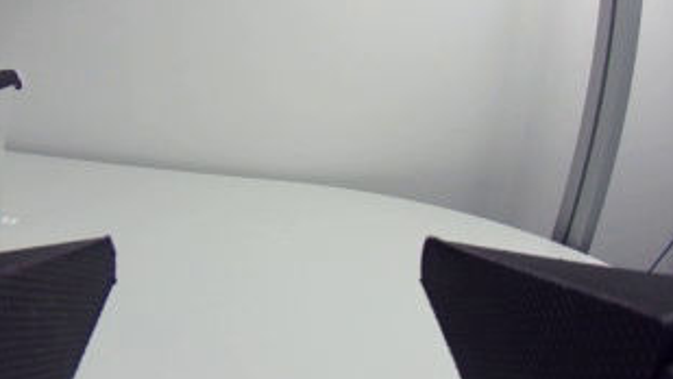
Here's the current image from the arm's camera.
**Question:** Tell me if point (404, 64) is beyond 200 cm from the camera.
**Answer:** No.

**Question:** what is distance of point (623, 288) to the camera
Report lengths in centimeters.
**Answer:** 5.8 cm.

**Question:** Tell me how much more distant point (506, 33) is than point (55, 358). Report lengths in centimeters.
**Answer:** 75.7 cm.

